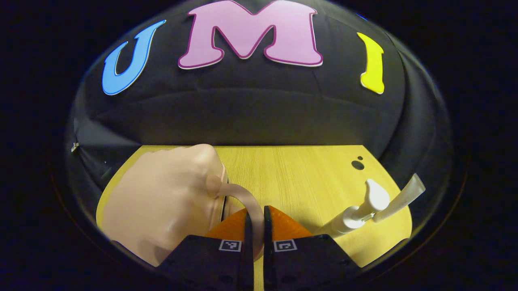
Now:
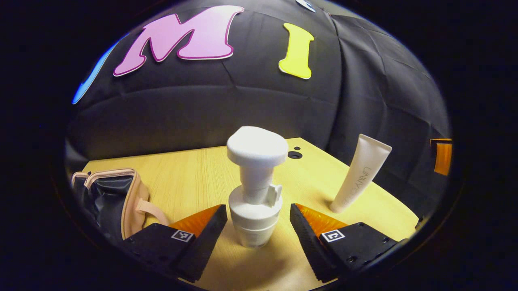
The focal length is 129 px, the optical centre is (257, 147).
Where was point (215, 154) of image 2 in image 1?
[290, 154]
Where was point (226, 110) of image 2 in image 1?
[311, 117]
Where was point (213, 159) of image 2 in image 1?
[289, 160]
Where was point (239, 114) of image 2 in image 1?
[320, 121]
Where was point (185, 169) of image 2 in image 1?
[266, 166]
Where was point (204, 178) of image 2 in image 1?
[284, 177]
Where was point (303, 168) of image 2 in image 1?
[361, 179]
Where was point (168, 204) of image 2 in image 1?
[250, 198]
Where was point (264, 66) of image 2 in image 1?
[348, 78]
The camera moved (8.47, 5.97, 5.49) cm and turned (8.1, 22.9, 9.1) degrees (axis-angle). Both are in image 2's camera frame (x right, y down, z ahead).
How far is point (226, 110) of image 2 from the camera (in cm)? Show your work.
In image 1: (311, 117)
Lens distortion: too large to triangulate
Depth ~ 35.6 cm
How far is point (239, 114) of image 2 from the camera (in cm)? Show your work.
In image 1: (320, 121)
Lens distortion: too large to triangulate
Depth ~ 37.9 cm
